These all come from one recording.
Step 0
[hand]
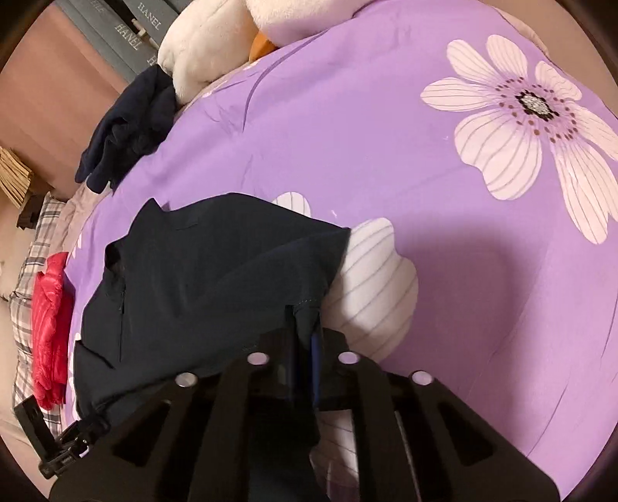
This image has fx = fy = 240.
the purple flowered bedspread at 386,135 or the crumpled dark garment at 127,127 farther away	the crumpled dark garment
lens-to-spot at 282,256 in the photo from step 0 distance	14.4 centimetres
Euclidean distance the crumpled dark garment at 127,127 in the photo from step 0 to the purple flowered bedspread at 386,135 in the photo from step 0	37.4 centimetres
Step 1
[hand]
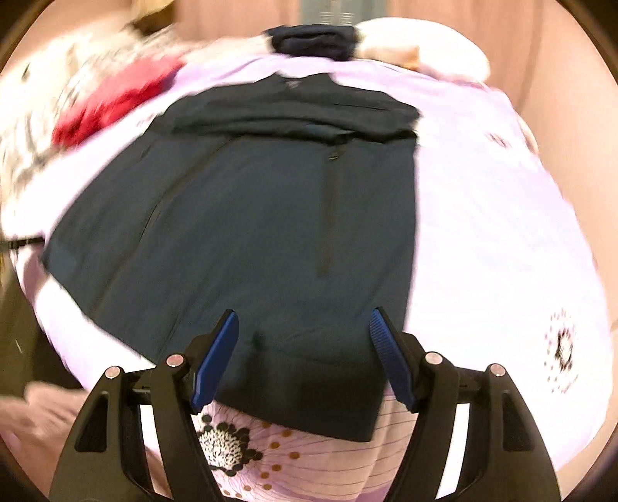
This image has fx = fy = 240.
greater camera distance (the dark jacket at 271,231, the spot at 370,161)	the spot at 370,161
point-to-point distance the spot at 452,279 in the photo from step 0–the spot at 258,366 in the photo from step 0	10.1 centimetres
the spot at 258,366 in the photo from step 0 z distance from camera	7.2 centimetres
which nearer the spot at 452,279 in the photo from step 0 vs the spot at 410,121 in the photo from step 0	the spot at 452,279 in the photo from step 0
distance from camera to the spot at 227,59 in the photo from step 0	30.4 centimetres
